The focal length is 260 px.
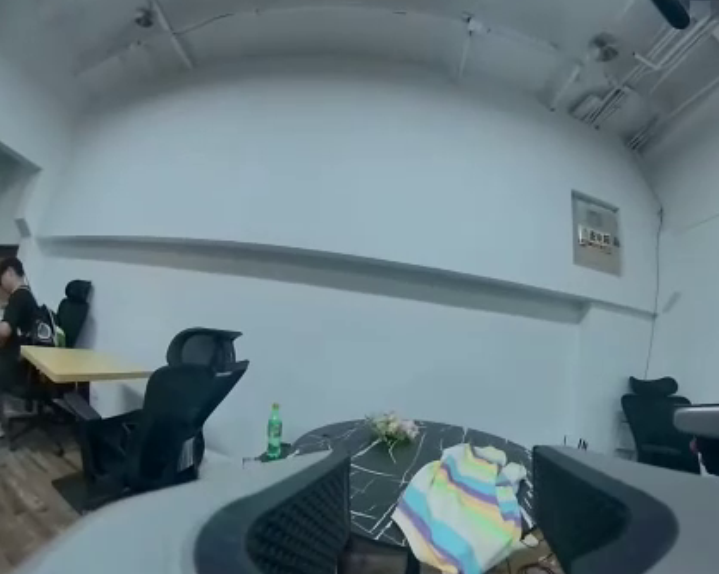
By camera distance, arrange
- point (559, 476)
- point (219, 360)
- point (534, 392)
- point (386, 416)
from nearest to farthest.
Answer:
point (559, 476) → point (386, 416) → point (219, 360) → point (534, 392)

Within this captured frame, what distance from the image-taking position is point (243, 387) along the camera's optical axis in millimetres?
1449

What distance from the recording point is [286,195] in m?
1.509

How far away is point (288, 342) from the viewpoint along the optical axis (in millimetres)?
1472

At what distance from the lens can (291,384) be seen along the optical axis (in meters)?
1.417

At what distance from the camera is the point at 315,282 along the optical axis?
1.531 m

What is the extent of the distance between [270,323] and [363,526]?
4.156ft

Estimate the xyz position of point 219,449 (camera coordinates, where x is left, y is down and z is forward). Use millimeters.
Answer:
(900, 923, 1389)

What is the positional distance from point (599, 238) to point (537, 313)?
724mm

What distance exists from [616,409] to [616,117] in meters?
2.361

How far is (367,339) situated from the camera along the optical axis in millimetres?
1420

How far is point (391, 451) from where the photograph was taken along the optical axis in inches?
28.08

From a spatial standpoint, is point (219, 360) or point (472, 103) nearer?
point (219, 360)

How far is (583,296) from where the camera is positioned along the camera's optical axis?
3.862 feet

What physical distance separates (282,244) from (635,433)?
2.245 m

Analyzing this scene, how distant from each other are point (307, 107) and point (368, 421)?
189.5 centimetres

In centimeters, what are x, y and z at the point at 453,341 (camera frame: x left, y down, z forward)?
(-51.4, 30.0, 136.0)

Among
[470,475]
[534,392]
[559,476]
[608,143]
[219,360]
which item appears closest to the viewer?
[559,476]

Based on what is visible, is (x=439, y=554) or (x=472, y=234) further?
(x=472, y=234)

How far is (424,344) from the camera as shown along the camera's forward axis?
4.514ft

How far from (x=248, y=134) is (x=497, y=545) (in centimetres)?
221.2

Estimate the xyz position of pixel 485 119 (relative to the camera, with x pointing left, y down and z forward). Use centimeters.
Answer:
(-77.6, -118.3, 150.5)

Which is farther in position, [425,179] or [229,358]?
[425,179]
